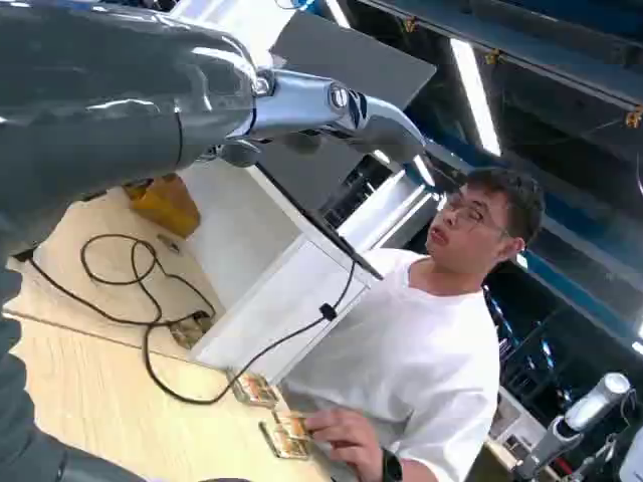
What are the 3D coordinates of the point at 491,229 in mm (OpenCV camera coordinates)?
(303, -21, 789)

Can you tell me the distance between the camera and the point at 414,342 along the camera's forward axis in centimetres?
80.0

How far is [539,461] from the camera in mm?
1752

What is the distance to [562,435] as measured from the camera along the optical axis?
5.719ft

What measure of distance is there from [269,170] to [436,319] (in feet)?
1.359

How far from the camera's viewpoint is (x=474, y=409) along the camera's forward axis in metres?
0.736

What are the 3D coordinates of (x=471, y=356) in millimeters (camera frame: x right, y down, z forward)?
(265, 205, 778)

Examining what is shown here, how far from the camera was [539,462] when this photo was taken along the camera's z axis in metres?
1.752

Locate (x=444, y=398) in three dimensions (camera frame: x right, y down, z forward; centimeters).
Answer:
(21.1, 27.1, 75.5)

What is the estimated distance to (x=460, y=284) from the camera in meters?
0.843

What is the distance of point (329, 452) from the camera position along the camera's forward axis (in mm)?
717

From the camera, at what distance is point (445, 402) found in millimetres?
751

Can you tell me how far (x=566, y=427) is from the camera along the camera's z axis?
5.720 feet
